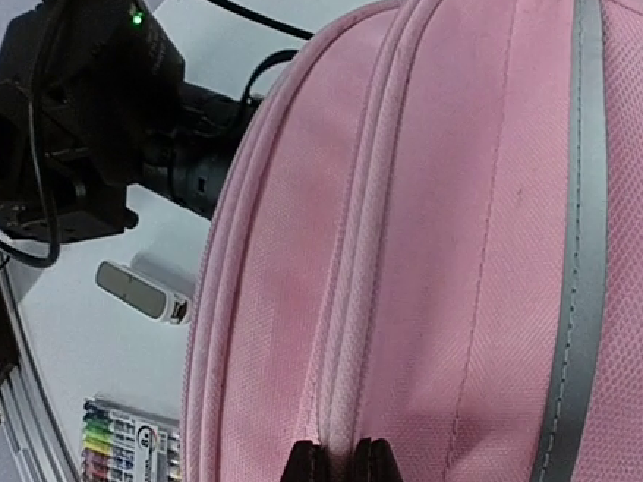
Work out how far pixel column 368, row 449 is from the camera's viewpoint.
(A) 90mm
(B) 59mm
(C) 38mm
(A) 90mm

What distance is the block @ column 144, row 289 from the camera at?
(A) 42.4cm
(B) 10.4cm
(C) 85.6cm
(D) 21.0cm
(A) 42.4cm

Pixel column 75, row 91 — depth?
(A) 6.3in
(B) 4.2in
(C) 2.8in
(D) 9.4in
(A) 6.3in

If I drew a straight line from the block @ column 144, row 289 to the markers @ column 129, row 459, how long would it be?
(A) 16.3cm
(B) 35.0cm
(A) 16.3cm

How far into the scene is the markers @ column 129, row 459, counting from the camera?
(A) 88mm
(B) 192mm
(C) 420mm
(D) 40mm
(C) 420mm

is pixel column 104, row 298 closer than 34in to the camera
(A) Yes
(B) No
(A) Yes

